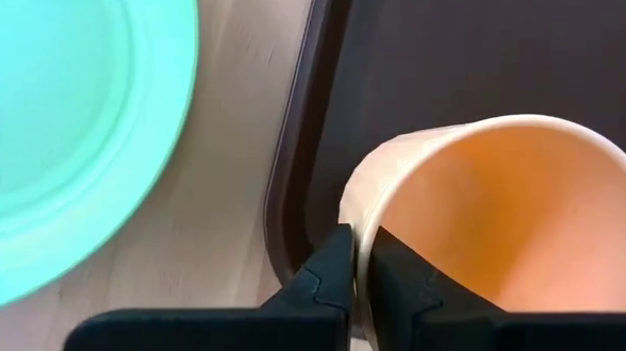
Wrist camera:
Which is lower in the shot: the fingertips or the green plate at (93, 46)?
The fingertips

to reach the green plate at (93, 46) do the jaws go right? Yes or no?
No

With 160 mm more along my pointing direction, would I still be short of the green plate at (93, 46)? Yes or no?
No

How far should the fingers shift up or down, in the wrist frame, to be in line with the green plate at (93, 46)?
Up 62 mm

